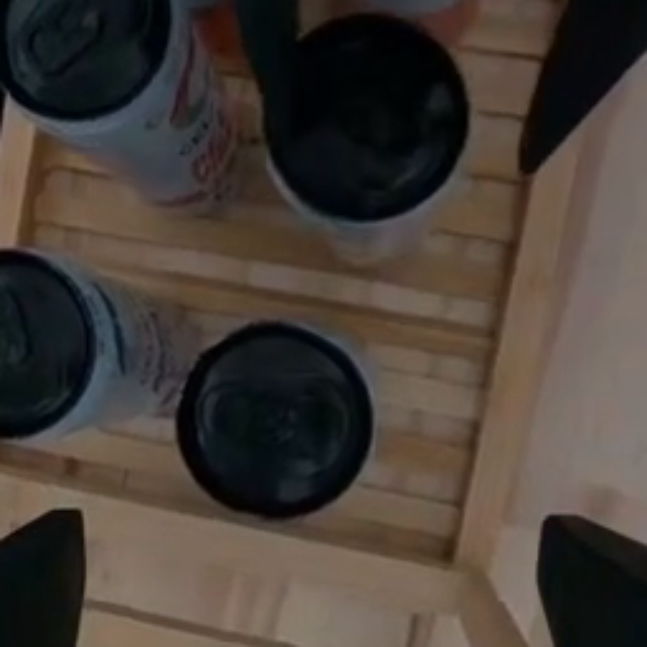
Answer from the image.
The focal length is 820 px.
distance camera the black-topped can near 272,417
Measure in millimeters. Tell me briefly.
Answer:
Around 228 mm.
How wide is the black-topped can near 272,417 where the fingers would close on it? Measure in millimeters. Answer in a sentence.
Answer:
I'd estimate 55 mm.
